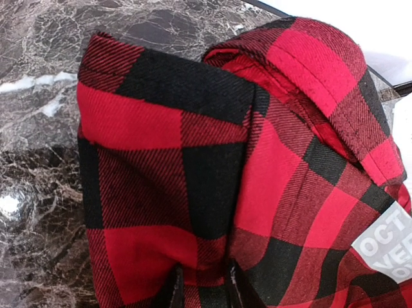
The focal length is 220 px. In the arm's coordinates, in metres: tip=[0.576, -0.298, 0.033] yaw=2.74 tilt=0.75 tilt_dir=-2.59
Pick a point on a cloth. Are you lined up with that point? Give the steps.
Cloth: pixel (194, 160)
Going straight down, the gripper lands at: (205, 271)
Offset right in the picture ≈ -0.018 m
Offset up in the picture ≈ 0.048 m
Picture right, in the arm's axes = (cos(yaw), sin(yaw)) = (cos(2.74), sin(2.74)) = (-0.920, 0.391)
Picture up, in the arm's axes = (-sin(yaw), cos(yaw)) = (-0.391, -0.920)
Move = offset right × picture right + offset up × picture up = -0.018 × (-0.920, 0.391) + 0.048 × (-0.391, -0.920) = (-0.002, -0.051) m
Target = tip + move = (0.576, -0.298) + (-0.002, -0.051) = (0.574, -0.349) m
Length of the move = √((-0.002)² + (-0.051)²) = 0.051 m
Lined up (within 0.02 m)? 0.051 ≥ 0.02, so no
